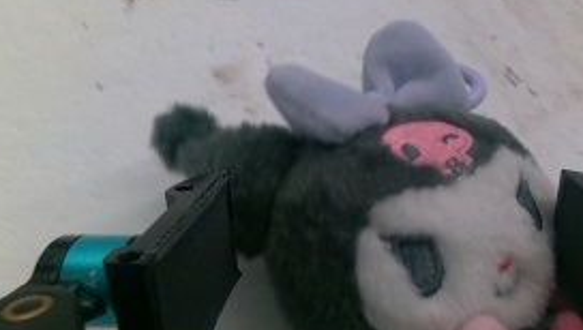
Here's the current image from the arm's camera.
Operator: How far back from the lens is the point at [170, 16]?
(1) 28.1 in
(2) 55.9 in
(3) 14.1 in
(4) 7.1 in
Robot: (4) 7.1 in
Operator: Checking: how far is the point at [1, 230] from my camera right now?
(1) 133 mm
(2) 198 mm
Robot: (1) 133 mm
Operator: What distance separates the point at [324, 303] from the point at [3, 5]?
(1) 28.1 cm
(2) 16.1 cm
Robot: (2) 16.1 cm
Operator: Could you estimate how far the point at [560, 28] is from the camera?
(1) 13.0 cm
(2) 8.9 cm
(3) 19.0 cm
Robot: (3) 19.0 cm
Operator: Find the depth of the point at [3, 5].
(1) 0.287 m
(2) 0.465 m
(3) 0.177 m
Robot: (3) 0.177 m
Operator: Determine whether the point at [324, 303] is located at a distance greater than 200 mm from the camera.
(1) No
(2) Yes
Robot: (1) No
